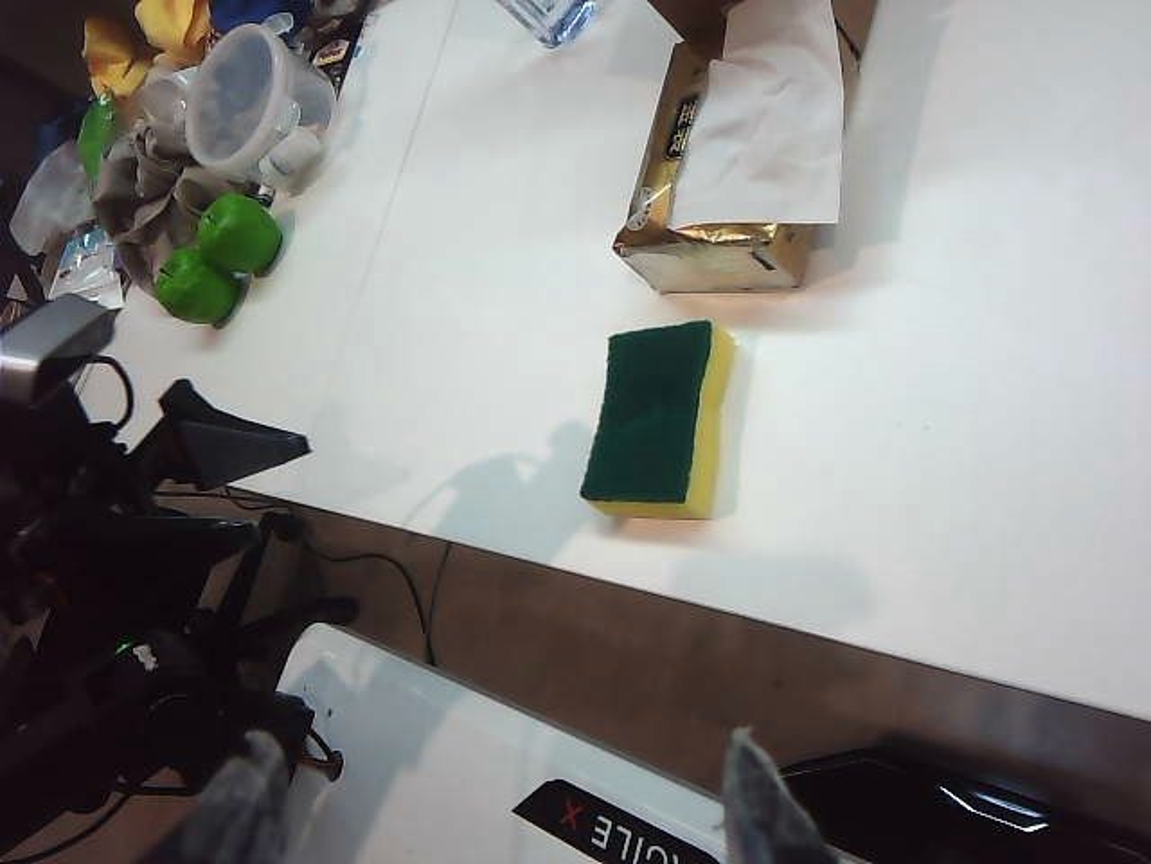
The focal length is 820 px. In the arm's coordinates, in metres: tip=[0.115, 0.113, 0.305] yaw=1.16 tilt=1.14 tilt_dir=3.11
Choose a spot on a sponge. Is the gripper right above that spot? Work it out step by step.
Sponge: at (653, 463)
Where the gripper would land: (1068, 818)
Error right in the image ≈ -0.153 m
Error up in the image ≈ 0.167 m
Image right, in the arm's axes = (cos(yaw), sin(yaw)) = (cos(1.16), sin(1.16)) = (0.399, 0.917)
Image up, in the arm's axes = (-sin(yaw), cos(yaw)) = (-0.917, 0.399)
Move = error right × image right + error up × image up = -0.153 × (0.399, 0.917) + 0.167 × (-0.917, 0.399) = (-0.214, -0.074) m
Goal = tip + move = (0.115, 0.113) + (-0.214, -0.074) = (-0.099, 0.039) m
Distance to move = √((-0.214)² + (-0.074)²) = 0.226 m
Lined up (within 0.02 m)? 0.226 ≥ 0.02, so no
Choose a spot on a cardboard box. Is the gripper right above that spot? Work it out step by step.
Cardboard box: at (732, 256)
Where the gripper would land: (1068, 818)
Error right in the image ≈ -0.090 m
Error up in the image ≈ 0.263 m
Image right, in the arm's axes = (cos(yaw), sin(yaw)) = (cos(1.16), sin(1.16)) = (0.399, 0.917)
Image up, in the arm's axes = (-sin(yaw), cos(yaw)) = (-0.917, 0.399)
Move = error right × image right + error up × image up = -0.090 × (0.399, 0.917) + 0.263 × (-0.917, 0.399) = (-0.277, 0.022) m
Goal = tip + move = (0.115, 0.113) + (-0.277, 0.022) = (-0.162, 0.135) m
Distance to move = √((-0.277)² + 0.022²) = 0.278 m
Lined up (within 0.02 m)? 0.278 ≥ 0.02, so no
